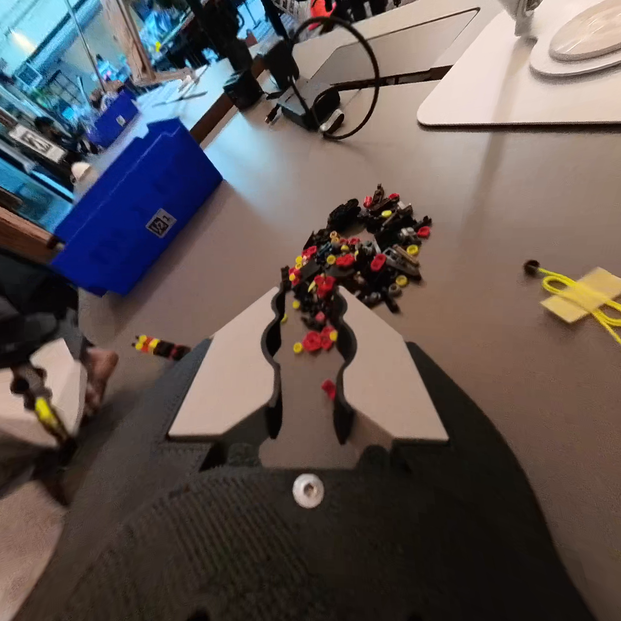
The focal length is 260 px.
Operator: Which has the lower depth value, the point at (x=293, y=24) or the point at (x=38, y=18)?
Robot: The point at (x=293, y=24).
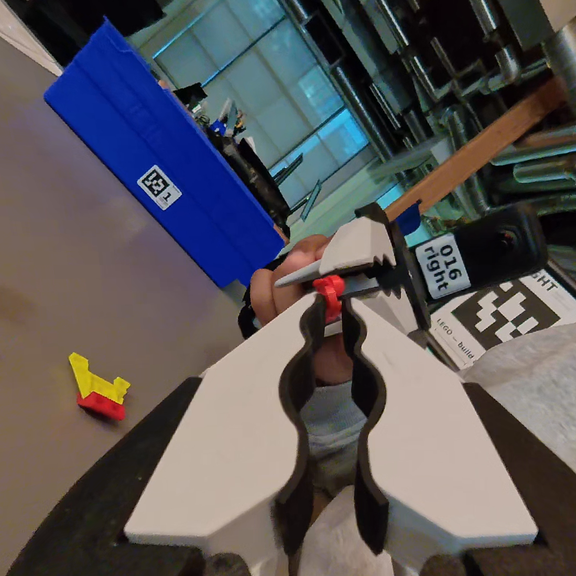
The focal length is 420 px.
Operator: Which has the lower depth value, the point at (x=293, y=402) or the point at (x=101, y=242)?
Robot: The point at (x=293, y=402).
